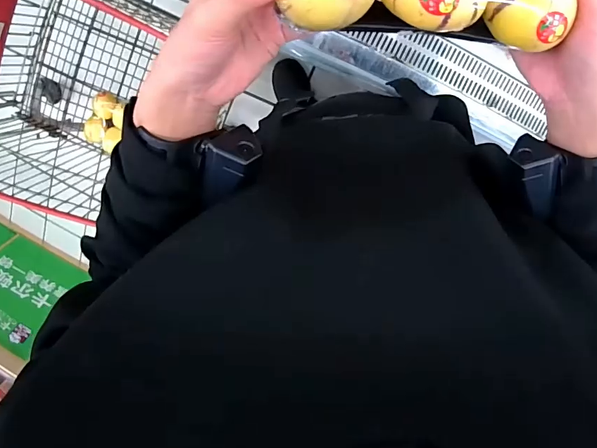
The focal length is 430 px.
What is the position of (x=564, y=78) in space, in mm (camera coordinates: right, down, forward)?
(168, -89, 226)

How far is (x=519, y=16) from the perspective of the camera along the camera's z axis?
0.195 m

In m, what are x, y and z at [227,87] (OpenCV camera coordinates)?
(-0.046, -0.085, 0.263)

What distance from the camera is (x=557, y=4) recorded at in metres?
0.183

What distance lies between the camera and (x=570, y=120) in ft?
0.798

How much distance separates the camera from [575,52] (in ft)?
0.667

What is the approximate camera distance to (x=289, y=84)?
1380mm

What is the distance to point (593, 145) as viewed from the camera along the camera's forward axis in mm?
240

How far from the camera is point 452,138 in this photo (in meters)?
0.337

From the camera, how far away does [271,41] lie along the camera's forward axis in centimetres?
26.5

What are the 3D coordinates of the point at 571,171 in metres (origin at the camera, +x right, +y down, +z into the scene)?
(0.193, -0.034, 0.262)

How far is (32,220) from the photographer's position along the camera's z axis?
5.427ft
